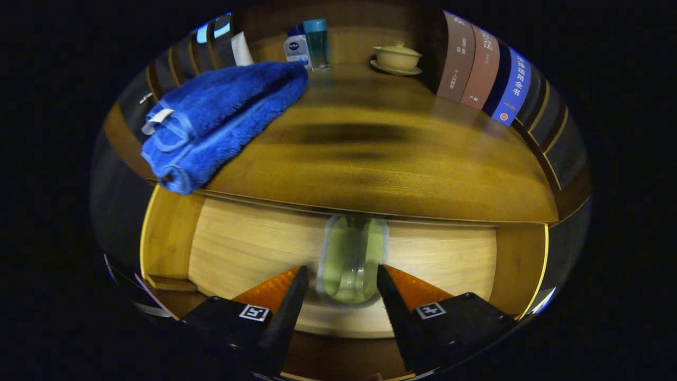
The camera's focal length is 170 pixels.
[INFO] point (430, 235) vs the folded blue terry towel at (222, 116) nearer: the folded blue terry towel at (222, 116)
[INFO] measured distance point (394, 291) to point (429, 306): 35 mm
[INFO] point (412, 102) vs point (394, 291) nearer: point (394, 291)
